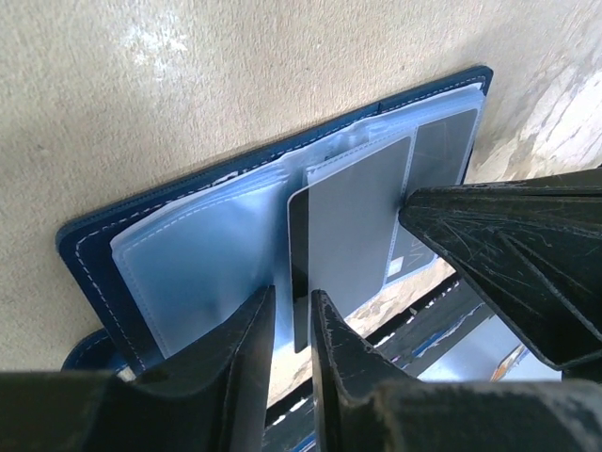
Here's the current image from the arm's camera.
The point at [249, 167] and the point at [30, 29]: which of them is farther from the lens? Reply in plain English.
Answer: Checking the point at [249, 167] against the point at [30, 29], the farther from the camera turns out to be the point at [249, 167].
The point at [370, 97] and the point at [97, 163]: which of them is farther from the lens? Reply in plain English.
Answer: Checking the point at [370, 97] against the point at [97, 163], the farther from the camera turns out to be the point at [370, 97].
The point at [375, 22] and the point at [406, 79]: which of them is farther from the lens? Reply in plain English.
Answer: Checking the point at [375, 22] against the point at [406, 79], the farther from the camera turns out to be the point at [406, 79].
Please report the distance between the lens and the point at [54, 267]. (Unit: cm) Reply in plain English.
Answer: Along the camera's viewing axis, the point at [54, 267] is 10.0 cm out.
What is the true 3D distance from the point at [54, 267] to the point at [30, 29]? (Unit: cm) Reply in plain English.
Answer: The distance from the point at [54, 267] to the point at [30, 29] is 5.4 cm.
How far is the point at [370, 97] from the point at [97, 163]? (Unit: cm) Reply in plain English.
Answer: Between the point at [370, 97] and the point at [97, 163], the distance is 8.3 cm.
